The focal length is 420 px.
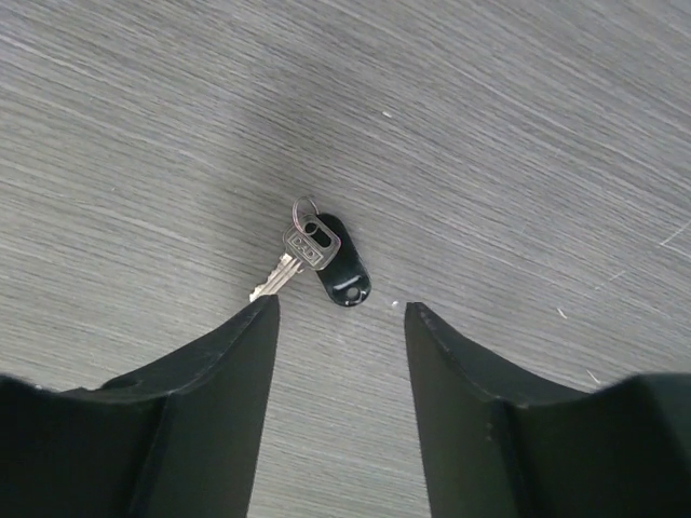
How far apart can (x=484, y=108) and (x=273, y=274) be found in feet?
0.418

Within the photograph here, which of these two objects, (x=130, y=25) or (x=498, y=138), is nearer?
(x=130, y=25)

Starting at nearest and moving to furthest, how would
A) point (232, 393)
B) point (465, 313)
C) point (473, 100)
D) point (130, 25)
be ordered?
point (232, 393) < point (130, 25) < point (473, 100) < point (465, 313)

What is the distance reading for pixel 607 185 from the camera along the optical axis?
0.718ft

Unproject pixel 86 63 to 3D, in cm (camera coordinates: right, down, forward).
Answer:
(-10.6, -8.0, 17.0)

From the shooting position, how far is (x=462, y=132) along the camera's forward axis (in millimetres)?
201

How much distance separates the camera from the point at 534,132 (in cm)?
20.7

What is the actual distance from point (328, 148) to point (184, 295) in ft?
0.312

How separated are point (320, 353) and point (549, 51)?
0.183 meters

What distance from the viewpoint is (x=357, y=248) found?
0.204 metres

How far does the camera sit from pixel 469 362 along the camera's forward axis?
3.48 inches

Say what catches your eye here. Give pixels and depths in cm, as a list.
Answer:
- black tag [329, 262]: 20.1 cm

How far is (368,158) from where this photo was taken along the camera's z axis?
19.6 centimetres

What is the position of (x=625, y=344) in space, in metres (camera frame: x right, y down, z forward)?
(0.161, 0.050, 0.241)

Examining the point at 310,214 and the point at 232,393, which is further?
the point at 310,214

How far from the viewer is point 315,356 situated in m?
0.212

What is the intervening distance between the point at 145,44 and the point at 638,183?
0.247 metres

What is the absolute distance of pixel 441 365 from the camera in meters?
0.090
